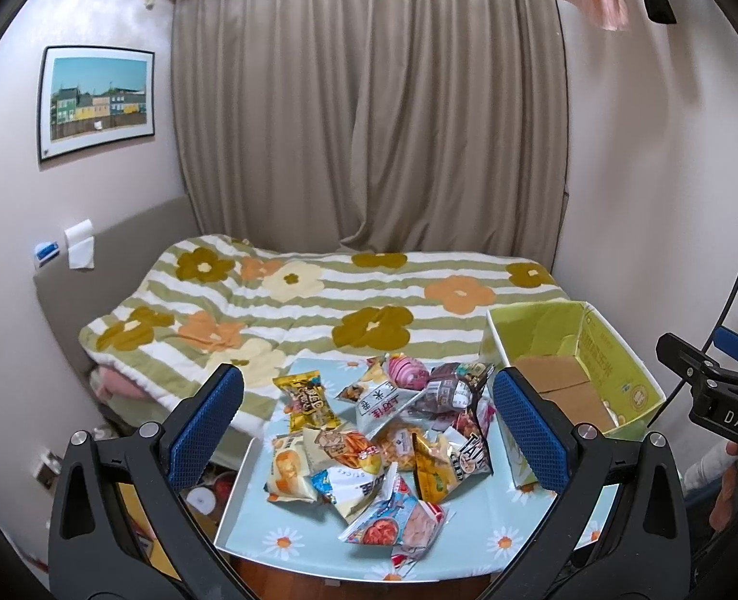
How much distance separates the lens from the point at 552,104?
40.97 inches

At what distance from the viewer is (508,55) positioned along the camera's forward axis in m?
0.974

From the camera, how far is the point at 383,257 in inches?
56.39

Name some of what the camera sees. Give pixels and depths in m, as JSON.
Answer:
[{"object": "pink round packet", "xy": [408, 371], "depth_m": 0.458}, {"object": "yellow packet", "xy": [307, 405], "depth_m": 0.449}]

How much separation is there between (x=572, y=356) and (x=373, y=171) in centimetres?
120.5

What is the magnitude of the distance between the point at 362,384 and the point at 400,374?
0.073 m

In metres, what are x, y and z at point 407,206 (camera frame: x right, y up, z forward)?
(0.201, 0.484, 1.478)

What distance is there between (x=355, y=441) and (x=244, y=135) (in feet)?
5.340

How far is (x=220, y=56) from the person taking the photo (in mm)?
1030

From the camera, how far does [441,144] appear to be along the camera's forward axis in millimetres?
1300

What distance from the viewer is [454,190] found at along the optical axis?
1419mm

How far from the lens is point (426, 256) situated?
1.421 metres

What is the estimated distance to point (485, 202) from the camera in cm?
142.7

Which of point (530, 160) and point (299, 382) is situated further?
point (530, 160)

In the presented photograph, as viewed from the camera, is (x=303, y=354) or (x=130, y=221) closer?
(x=303, y=354)

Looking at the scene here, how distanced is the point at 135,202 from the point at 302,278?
0.960m

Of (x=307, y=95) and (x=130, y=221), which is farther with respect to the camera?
(x=307, y=95)

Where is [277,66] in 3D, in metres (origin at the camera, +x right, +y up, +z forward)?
(-0.472, 1.178, 1.107)
